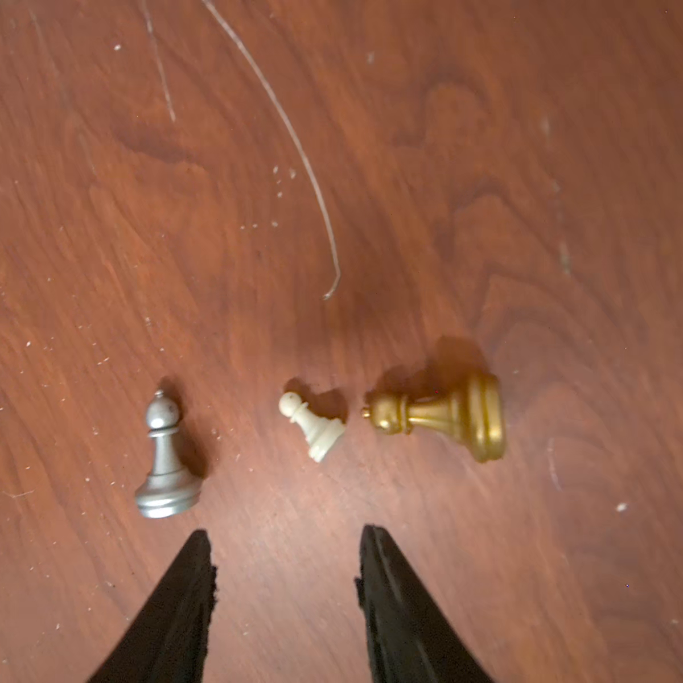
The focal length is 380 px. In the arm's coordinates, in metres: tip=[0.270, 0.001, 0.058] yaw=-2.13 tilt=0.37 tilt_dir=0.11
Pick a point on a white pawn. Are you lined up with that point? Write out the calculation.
White pawn: at (323, 430)
Spot straight below the gripper: (325, 459)
Error right in the image: about 0.001 m
Error up in the image: about 0.015 m
Image right, in the arm's axes = (cos(yaw), sin(yaw)) = (cos(-2.13), sin(-2.13)) = (-0.531, -0.848)
Image up, in the arm's axes = (-sin(yaw), cos(yaw)) = (0.848, -0.531)
Move = error right * image right + error up * image up = 0.001 * (-0.531, -0.848) + 0.015 * (0.848, -0.531) = (0.012, -0.009) m
New position = tip + move = (0.270, 0.001) + (0.012, -0.009) = (0.282, -0.008) m
Distance to move = sqrt(0.012^2 + (-0.009)^2) = 0.015 m
Lined up (within 0.02 m)? 0.015 < 0.02, so yes
